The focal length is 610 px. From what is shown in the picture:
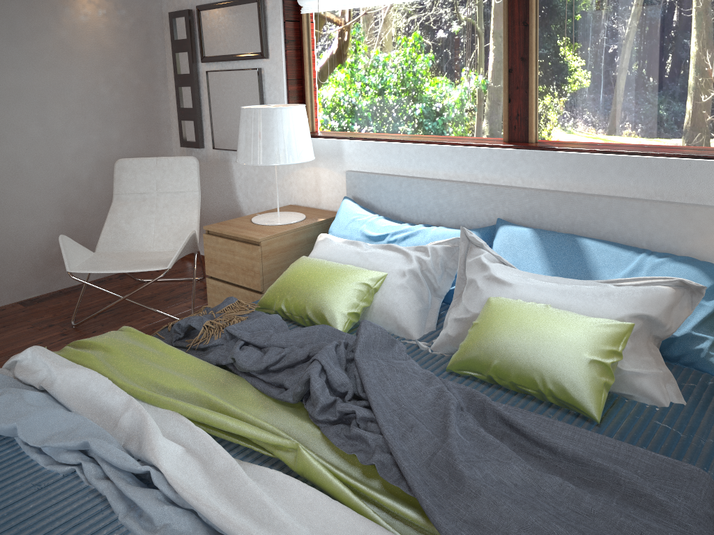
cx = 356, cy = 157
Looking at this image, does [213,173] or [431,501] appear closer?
[431,501]

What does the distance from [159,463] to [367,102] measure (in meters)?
2.20

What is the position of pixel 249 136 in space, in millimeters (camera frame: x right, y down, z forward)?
(-523, -99, 2952)

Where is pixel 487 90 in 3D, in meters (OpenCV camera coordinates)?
(0.60, -0.31, 2.79)

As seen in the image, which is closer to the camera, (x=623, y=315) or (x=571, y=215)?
(x=623, y=315)

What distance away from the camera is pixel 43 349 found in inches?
75.7

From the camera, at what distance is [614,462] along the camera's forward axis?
129 centimetres

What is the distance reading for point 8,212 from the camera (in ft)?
11.4

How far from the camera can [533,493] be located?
3.83ft

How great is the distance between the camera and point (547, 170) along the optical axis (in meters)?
2.51

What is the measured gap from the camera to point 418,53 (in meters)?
3.01

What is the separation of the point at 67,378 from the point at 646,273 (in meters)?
1.88

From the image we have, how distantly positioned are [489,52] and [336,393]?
5.71 ft

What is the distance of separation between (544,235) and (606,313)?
570 mm

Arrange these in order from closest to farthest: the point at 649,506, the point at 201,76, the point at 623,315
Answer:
the point at 649,506, the point at 623,315, the point at 201,76

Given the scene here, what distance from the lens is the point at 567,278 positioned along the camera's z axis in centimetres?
202

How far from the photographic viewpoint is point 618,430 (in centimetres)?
158

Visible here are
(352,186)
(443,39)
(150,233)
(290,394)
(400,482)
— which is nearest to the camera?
(400,482)

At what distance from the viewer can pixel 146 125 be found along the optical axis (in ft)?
13.5

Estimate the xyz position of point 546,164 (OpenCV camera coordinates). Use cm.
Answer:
(78, 3, 251)

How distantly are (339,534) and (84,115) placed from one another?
323 cm

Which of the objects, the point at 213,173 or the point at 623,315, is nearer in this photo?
the point at 623,315

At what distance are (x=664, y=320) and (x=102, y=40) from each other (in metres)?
3.46
